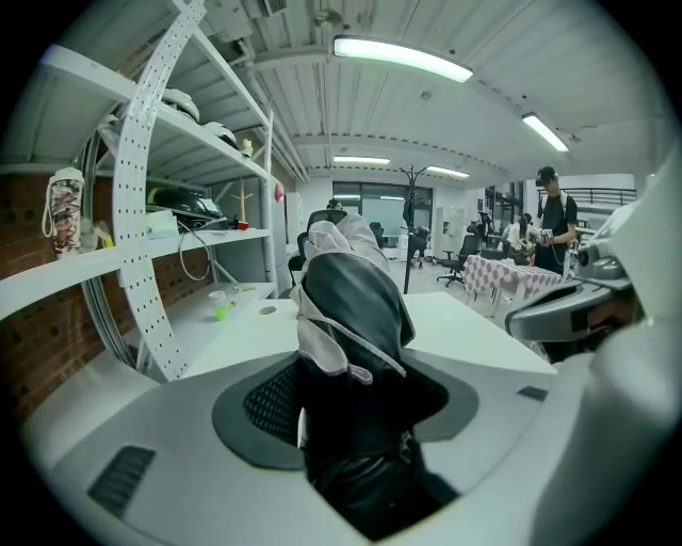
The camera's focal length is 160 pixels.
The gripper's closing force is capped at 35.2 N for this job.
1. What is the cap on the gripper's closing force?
35.2 N
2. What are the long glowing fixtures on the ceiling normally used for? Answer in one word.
Lighting
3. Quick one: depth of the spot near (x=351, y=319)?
0.3 feet
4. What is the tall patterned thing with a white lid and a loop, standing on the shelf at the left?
It looks like a drink bottle with a carrying loop.
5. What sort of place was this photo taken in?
An indoor office or workshop
